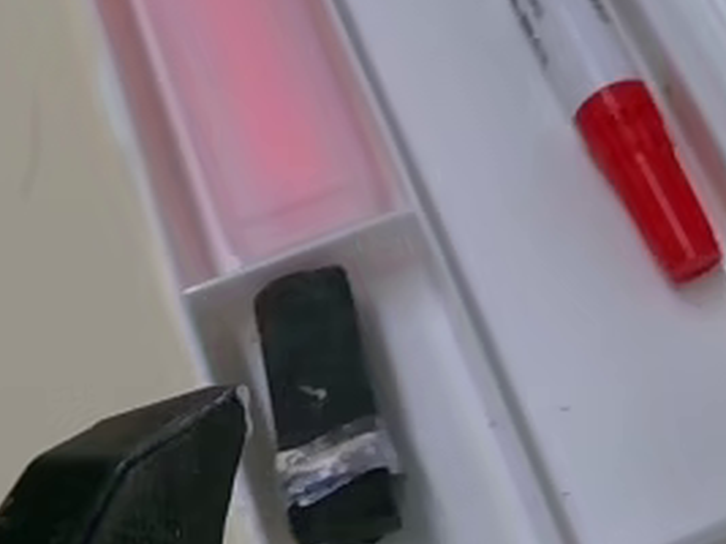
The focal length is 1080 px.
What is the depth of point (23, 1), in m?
0.192
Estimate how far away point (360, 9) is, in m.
0.188
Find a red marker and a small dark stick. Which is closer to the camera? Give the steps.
Red marker: pixel (561, 12), depth ≈ 17.7 cm
Small dark stick: pixel (338, 463), depth ≈ 14.5 cm
Compare the depths: 14.5 < 17.7
Closer: small dark stick
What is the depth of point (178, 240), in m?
0.170
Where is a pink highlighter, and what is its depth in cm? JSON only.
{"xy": [246, 61], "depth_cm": 17.4}
